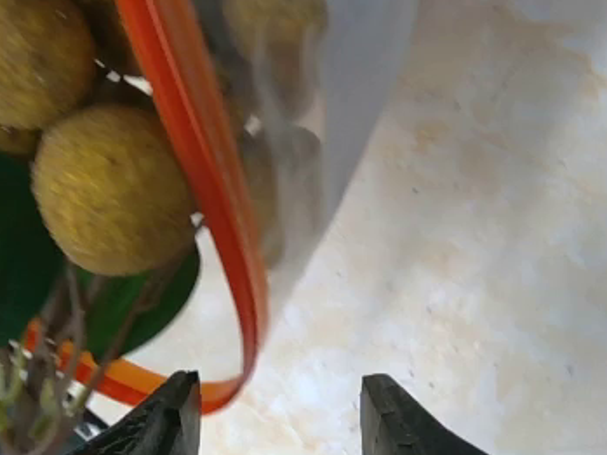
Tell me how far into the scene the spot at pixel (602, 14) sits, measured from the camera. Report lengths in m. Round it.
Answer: Roughly 0.24 m
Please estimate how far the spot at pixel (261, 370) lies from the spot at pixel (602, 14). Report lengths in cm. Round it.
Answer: Roughly 20 cm
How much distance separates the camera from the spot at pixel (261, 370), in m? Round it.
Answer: Roughly 0.31 m
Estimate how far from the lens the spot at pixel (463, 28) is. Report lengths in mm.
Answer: Roughly 264 mm
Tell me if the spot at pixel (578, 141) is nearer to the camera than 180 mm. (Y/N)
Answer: N
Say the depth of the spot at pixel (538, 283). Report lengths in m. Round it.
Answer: Roughly 0.26 m
